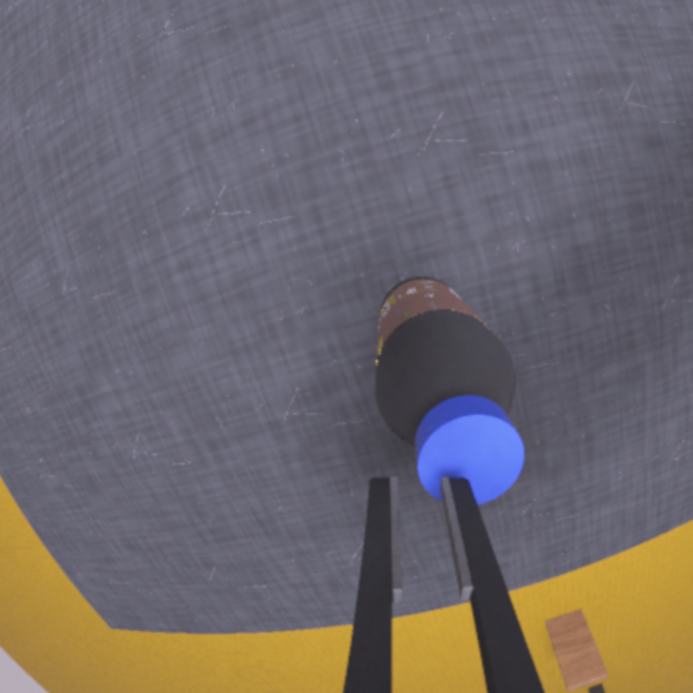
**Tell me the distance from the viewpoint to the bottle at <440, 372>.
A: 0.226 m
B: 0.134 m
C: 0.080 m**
B: 0.134 m

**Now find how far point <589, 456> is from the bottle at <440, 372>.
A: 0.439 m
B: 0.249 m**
B: 0.249 m

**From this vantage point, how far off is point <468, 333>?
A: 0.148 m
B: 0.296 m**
A: 0.148 m

